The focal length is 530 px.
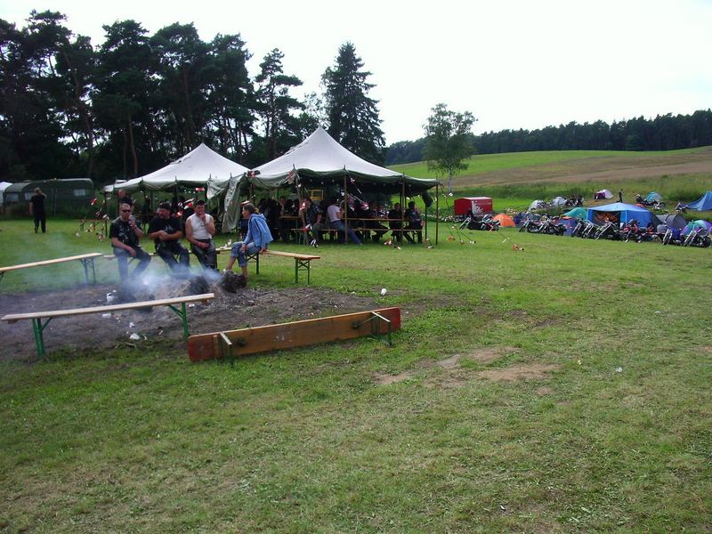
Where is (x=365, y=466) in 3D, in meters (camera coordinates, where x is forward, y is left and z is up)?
(3.31, -0.06, -1.24)

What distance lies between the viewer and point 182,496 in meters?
3.03

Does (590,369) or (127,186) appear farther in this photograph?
(127,186)

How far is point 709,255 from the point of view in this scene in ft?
51.1

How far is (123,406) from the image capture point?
4.29 meters

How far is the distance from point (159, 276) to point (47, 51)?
1464 inches

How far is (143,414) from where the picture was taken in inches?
162

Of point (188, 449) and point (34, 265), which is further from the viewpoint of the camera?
point (34, 265)

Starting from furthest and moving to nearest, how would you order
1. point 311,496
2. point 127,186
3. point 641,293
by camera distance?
point 127,186, point 641,293, point 311,496

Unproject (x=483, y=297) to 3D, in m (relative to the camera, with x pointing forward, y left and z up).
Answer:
(8.05, -1.93, -0.46)

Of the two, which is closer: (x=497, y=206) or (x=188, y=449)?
(x=188, y=449)

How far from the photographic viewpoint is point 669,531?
2.68 m

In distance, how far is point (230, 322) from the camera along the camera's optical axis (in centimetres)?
653

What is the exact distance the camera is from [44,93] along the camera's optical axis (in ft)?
126

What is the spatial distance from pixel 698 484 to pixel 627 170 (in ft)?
191

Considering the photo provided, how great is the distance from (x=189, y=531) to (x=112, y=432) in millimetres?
1444

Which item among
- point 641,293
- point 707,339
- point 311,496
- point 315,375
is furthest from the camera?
point 641,293

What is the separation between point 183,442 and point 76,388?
161 centimetres

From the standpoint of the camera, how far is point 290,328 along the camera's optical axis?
5.61 m

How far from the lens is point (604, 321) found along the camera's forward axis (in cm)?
678

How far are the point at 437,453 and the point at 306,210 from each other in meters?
13.5

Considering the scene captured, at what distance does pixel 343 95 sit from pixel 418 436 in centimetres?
4367

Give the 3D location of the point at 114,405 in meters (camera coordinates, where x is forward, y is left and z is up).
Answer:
(4.30, 1.95, -1.12)
